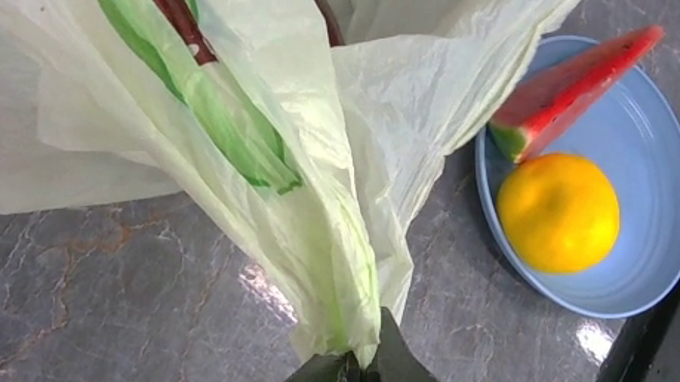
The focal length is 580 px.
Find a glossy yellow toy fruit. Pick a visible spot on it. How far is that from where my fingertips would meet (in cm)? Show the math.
Where the fingertips would meet: at (364, 320), depth ≈ 14.9 cm
Glossy yellow toy fruit: at (559, 208), depth ≈ 33.8 cm
Ahead = object depth - fingertip depth = 33.8 - 14.9 = 18.9 cm
Right of the fingertips ≈ 11.1 cm
Down from the fingertips ≈ -4.2 cm
Distance = √(ahead² + right² + down²) = √(18.9² + 11.1² + (-4.2)²) = 22.3 cm
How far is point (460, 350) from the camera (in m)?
0.364
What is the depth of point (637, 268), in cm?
43.1
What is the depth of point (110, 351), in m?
0.281
